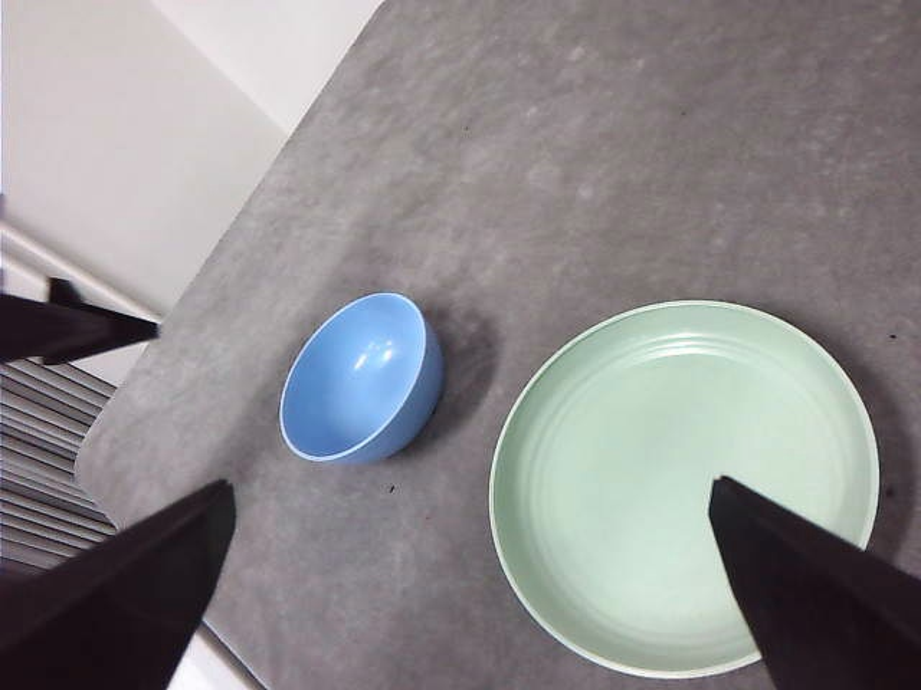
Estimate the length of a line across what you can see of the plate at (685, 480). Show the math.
True size ≈ 19.7 cm
Edge pixels: (543, 626), (813, 341)
Apparent size = √((813 - 543)² + (626 - 341)²) = 393 px
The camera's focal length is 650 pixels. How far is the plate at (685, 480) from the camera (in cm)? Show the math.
Depth = focal length · true size / apparent size = 650 · 19.7 / 393 = 32.6 cm
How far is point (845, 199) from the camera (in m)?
0.381
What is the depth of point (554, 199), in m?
0.522
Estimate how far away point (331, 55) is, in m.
1.185
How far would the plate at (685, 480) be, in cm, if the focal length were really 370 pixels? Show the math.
Depth = focal length · true size / apparent size = 370 · 19.7 / 393 = 18.5 cm
